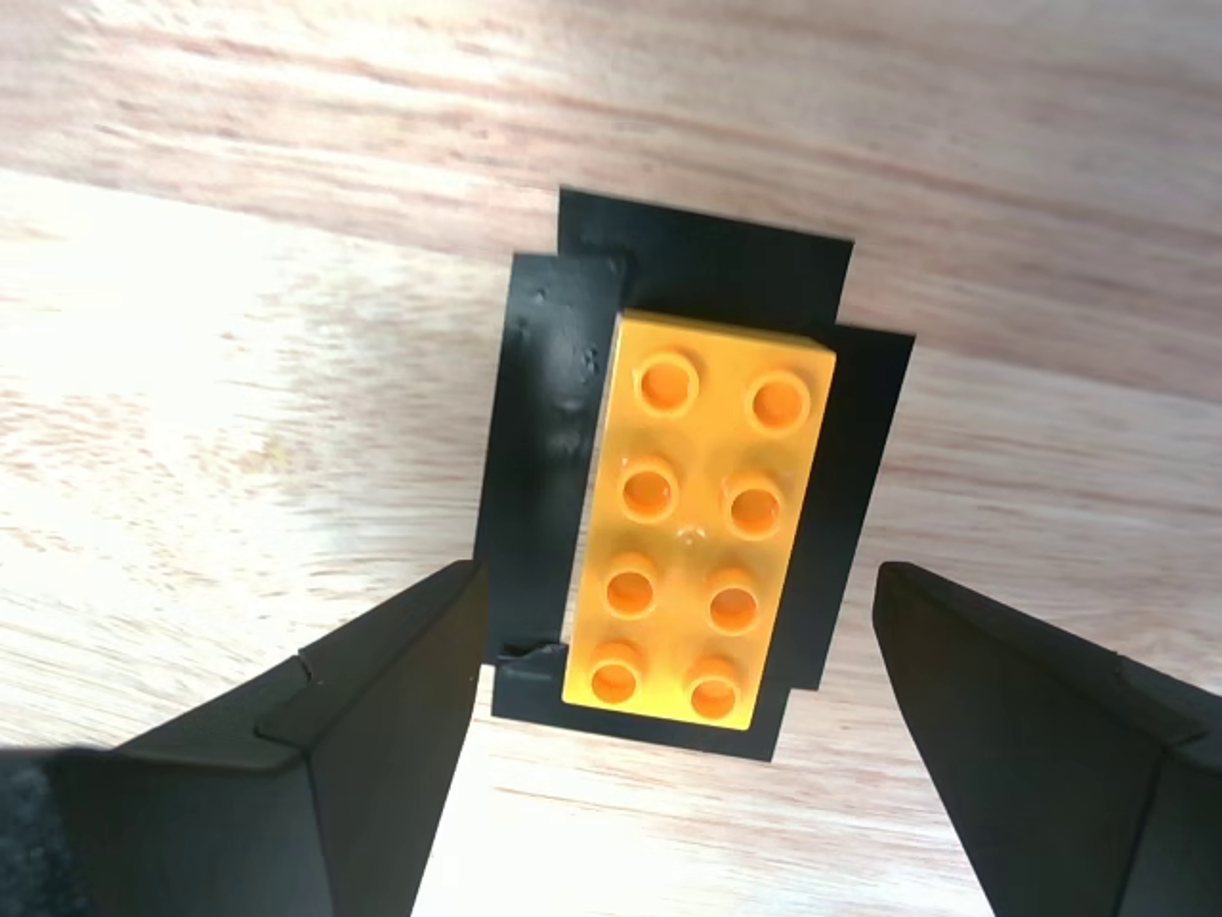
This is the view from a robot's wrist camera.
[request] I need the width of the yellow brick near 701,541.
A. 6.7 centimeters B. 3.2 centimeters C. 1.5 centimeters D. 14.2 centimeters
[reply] B. 3.2 centimeters
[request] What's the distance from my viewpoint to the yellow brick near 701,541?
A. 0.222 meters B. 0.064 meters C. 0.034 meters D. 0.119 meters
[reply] D. 0.119 meters
